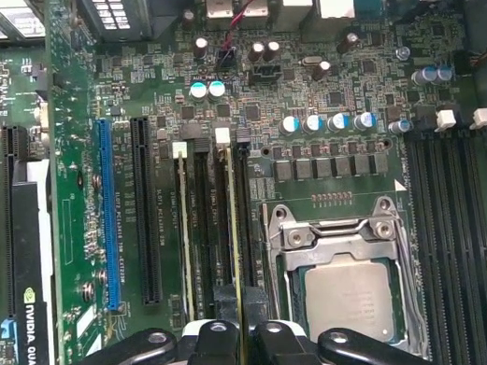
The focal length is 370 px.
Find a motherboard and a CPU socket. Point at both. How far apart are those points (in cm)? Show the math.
Motherboard: pixel (338, 91), depth ≈ 19.9 cm
CPU socket: pixel (348, 291), depth ≈ 18.2 cm
Gap in the image plane ≈ 10.3 cm
Depth gap = 19.9 - 18.2 = 1.7 cm
Distance = √(gap in the image plane² + depth gap²) = √(10.3² + 1.7²) = 10.4 cm
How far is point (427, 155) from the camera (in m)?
0.20
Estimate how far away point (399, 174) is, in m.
0.20
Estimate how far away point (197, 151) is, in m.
0.17
